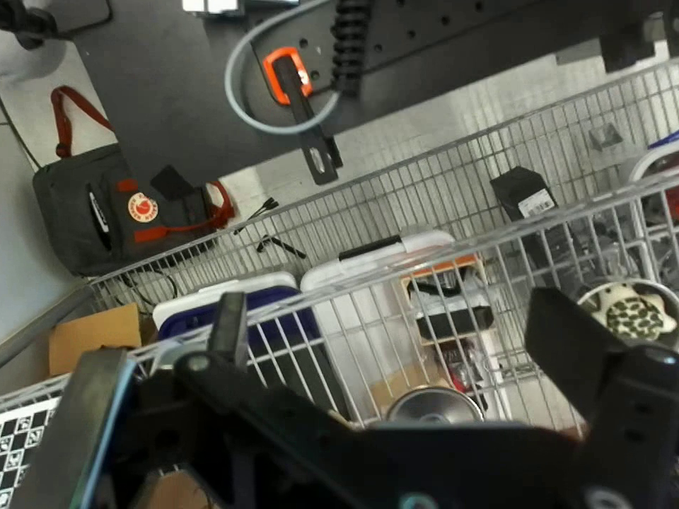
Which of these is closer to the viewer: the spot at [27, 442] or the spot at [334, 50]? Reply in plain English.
The nearer one is the spot at [334, 50].
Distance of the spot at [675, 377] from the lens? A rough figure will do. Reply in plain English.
About 11 cm from the camera.
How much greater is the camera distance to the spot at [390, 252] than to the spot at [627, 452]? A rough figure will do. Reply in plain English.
Estimated 86 cm.
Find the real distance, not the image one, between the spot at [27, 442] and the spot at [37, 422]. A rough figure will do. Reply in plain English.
I get 2 cm.
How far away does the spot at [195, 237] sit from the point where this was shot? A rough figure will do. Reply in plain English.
Approximately 119 cm.
